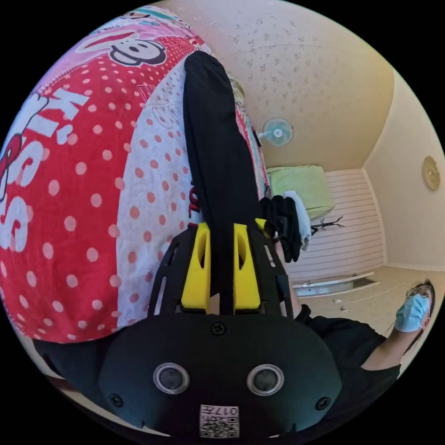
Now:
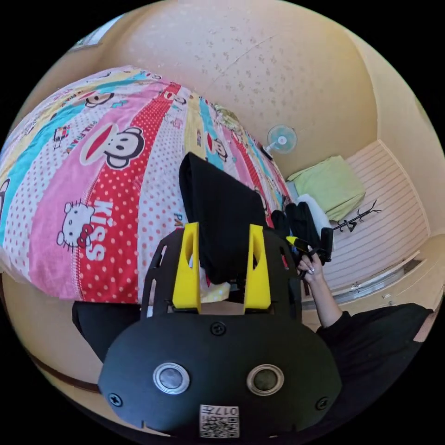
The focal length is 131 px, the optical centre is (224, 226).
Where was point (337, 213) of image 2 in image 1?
hidden
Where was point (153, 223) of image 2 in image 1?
[158, 163]
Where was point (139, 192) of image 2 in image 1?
[144, 102]
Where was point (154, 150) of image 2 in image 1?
[175, 71]
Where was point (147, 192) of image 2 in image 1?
[157, 108]
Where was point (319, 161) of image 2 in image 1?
[300, 164]
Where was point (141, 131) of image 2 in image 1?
[164, 49]
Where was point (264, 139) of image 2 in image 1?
[259, 125]
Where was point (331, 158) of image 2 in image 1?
[312, 166]
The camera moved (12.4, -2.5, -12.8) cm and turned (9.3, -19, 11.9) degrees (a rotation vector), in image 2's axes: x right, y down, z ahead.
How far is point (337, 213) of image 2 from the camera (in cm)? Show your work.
Match in image 1: hidden, so can't triangulate
Depth by eye ≈ 190.8 cm
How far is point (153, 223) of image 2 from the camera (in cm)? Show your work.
Match in image 1: (158, 163)
Lens distortion: too large to triangulate
Depth by eye ≈ 26.5 cm
